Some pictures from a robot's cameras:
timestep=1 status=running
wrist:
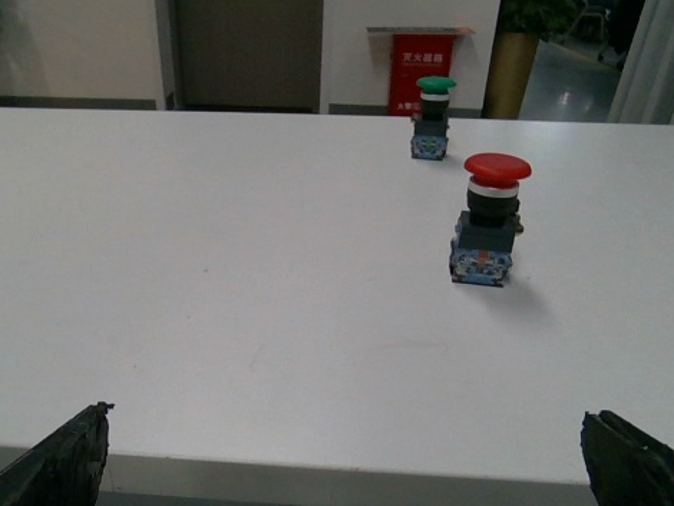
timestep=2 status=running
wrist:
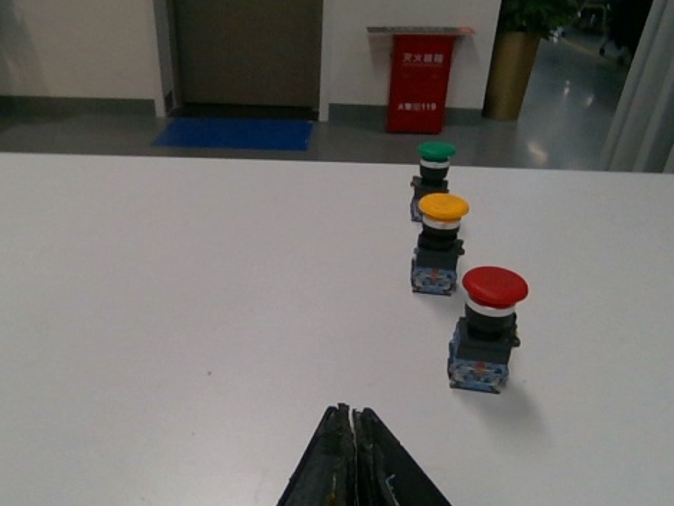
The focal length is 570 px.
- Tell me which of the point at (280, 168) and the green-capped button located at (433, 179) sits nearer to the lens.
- the green-capped button located at (433, 179)
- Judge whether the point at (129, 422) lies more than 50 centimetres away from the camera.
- no
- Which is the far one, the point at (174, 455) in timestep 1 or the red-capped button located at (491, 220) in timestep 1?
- the red-capped button located at (491, 220) in timestep 1
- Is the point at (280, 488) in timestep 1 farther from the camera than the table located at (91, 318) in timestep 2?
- no
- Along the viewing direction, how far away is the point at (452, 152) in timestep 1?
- approx. 61.7 centimetres
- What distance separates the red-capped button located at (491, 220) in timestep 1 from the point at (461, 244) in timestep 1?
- approx. 2.3 centimetres
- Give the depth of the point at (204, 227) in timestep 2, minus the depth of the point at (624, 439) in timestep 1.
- 48.3 centimetres
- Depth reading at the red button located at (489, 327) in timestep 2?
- approx. 35.1 centimetres
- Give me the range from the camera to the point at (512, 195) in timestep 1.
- approx. 34.5 centimetres
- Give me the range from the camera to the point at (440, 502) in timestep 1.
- approx. 23.9 centimetres
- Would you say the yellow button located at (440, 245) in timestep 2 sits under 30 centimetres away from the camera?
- no
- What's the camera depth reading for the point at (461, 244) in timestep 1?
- approx. 36.1 centimetres
